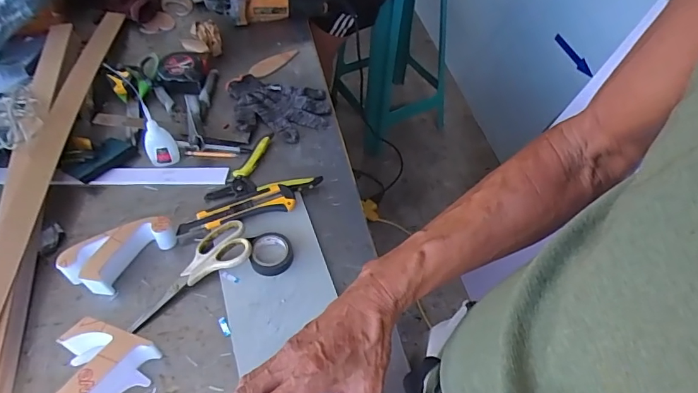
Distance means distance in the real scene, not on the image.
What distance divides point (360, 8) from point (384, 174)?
633mm

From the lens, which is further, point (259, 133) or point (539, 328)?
point (259, 133)

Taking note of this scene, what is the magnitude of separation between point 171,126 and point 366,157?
1.062 meters

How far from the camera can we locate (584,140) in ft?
1.242

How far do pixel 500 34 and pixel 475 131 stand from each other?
385 mm

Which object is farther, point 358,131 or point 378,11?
point 358,131

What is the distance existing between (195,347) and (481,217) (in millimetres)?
371

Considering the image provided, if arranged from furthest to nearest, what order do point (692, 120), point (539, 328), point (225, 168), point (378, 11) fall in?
1. point (378, 11)
2. point (225, 168)
3. point (539, 328)
4. point (692, 120)

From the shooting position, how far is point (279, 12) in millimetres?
974

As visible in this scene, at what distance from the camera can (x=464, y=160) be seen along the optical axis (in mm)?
1821

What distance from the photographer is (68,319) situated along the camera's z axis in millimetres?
559

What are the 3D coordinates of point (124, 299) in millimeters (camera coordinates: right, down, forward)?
(-290, 133, 584)

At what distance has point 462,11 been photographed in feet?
5.706

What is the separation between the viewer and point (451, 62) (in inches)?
70.71

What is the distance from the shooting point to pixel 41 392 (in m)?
0.504

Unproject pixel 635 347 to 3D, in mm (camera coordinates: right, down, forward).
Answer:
(143, 76, 227)

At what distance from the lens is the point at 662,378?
0.693 ft

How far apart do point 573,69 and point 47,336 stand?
1.838 metres

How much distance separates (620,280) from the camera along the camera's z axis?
0.235 m

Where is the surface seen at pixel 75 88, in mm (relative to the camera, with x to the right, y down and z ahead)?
(-467, -184, 774)

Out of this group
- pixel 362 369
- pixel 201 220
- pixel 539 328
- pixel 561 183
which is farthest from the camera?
pixel 201 220

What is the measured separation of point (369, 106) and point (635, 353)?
60.00 inches

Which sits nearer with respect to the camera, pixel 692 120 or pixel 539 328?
pixel 692 120
